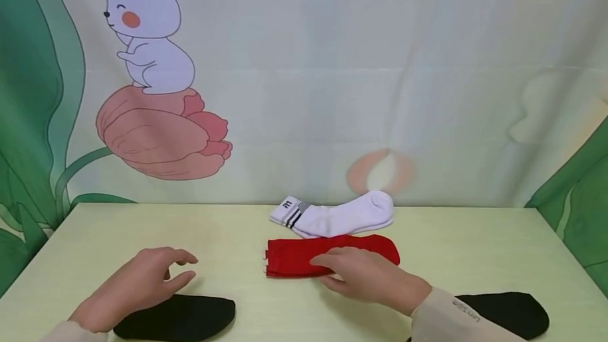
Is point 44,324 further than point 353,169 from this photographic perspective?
No

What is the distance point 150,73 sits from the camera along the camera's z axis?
558 mm

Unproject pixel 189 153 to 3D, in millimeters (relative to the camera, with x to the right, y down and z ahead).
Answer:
(-217, -36, 672)

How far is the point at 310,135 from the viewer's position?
65.2cm

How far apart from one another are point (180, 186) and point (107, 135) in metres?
0.173

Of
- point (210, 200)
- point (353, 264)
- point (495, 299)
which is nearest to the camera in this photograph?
point (353, 264)

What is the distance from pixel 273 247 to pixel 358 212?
18.6cm

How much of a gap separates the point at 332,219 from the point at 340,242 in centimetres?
5.1

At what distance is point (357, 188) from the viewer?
0.760m

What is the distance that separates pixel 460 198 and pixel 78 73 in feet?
2.545

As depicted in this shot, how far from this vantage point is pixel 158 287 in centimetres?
46.5

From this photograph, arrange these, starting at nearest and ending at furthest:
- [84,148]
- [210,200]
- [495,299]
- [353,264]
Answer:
[353,264] < [495,299] < [84,148] < [210,200]

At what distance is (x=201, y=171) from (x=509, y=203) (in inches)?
26.39

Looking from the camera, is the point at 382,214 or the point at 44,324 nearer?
the point at 44,324

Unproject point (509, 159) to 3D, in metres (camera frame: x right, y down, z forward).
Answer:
(0.407, -0.025, 0.707)

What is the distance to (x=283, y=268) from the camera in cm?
61.9

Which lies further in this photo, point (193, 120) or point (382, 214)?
point (382, 214)

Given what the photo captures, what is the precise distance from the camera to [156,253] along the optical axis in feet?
1.597

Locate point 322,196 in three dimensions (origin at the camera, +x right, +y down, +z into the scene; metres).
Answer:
(0.041, 0.062, 0.767)

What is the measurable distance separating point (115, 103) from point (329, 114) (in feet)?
1.191

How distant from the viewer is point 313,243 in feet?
2.177

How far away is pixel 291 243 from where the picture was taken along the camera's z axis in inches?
25.64

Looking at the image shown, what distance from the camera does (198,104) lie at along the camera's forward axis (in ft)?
1.979
